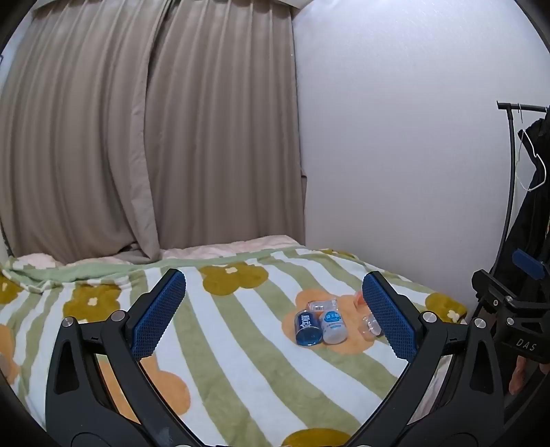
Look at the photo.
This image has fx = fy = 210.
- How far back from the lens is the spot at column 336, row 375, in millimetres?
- 325 mm.
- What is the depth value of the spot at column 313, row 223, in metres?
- 1.134 m.
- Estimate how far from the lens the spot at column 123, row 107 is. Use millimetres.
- 630 mm.
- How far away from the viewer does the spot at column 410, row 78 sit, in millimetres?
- 566 mm.
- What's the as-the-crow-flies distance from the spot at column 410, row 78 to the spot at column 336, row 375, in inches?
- 39.0 in.
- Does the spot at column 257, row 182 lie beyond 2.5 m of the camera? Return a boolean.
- False
